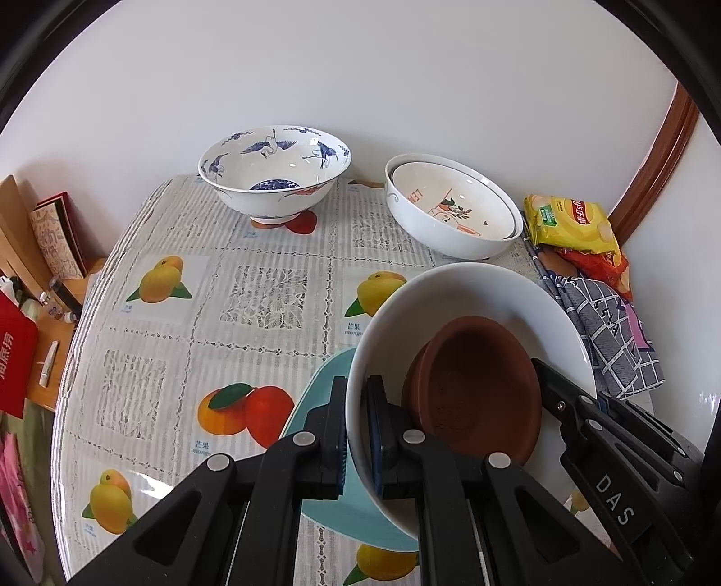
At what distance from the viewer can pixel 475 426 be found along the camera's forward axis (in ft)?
0.368

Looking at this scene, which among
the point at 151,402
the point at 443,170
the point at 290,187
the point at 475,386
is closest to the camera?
the point at 475,386

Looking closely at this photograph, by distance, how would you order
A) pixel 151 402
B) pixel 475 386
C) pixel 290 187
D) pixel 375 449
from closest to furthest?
pixel 375 449
pixel 475 386
pixel 151 402
pixel 290 187

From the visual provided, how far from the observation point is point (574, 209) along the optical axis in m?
0.339

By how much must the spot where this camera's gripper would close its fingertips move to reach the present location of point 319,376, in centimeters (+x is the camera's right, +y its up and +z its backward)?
(-2.6, -1.0, -6.6)

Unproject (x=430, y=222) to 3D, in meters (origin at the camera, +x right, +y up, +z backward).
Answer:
(0.077, 0.095, -0.271)

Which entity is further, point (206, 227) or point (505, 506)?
point (206, 227)

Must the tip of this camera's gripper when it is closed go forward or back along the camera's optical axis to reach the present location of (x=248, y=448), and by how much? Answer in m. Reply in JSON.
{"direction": "forward", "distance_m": 0.057}

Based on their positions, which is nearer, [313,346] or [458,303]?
[458,303]

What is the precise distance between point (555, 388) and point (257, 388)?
0.211 m

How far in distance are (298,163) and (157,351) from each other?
11.72 inches

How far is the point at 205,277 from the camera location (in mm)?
261

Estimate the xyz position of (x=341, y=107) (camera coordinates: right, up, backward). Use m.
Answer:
(-0.020, 0.295, -0.315)

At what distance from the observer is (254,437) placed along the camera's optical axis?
193 mm

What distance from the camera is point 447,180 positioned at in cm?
37.8

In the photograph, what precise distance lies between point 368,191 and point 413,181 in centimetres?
7.1

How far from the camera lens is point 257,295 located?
0.859 feet

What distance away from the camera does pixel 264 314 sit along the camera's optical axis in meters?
0.251

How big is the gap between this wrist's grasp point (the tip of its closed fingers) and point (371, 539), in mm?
108

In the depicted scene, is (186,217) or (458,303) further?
(186,217)

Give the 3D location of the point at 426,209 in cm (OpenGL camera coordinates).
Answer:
(10.1, 14.9, -36.6)

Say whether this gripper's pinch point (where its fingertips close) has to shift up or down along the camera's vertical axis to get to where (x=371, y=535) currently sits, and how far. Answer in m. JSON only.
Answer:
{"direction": "down", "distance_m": 0.108}

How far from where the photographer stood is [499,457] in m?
0.066

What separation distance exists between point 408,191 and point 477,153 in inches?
6.25

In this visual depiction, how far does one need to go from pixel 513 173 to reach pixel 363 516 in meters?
0.547

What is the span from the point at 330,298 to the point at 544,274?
1.094 feet

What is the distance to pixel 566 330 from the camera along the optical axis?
0.366ft
